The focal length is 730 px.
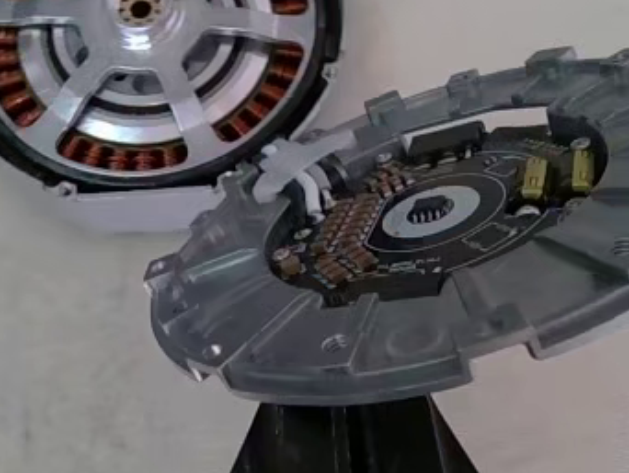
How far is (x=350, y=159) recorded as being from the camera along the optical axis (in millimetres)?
125

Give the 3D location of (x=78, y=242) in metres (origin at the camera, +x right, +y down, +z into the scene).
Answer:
(-0.060, 0.001, 0.181)

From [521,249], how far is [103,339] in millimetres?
118

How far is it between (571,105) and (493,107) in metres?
0.014

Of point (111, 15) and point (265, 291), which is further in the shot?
point (111, 15)

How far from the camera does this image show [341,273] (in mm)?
100

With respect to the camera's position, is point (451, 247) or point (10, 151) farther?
point (10, 151)

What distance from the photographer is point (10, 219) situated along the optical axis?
7.09 inches

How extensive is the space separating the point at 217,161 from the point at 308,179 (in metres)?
0.054

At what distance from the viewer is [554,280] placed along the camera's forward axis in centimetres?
7.6

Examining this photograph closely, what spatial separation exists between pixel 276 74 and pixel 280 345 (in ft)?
0.364

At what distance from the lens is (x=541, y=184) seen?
0.330 ft

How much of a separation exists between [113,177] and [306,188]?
6.7 centimetres

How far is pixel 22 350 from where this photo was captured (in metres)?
0.169

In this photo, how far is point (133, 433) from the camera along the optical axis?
0.541 ft

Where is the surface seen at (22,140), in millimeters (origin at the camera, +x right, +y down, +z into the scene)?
(-69, -23, 166)

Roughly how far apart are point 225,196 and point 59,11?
0.265 feet

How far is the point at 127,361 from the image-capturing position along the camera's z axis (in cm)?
17.1

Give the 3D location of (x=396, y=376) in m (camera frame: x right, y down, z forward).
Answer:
(0.008, 0.014, 0.071)

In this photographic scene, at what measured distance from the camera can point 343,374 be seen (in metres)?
0.072

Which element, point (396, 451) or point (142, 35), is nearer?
point (396, 451)
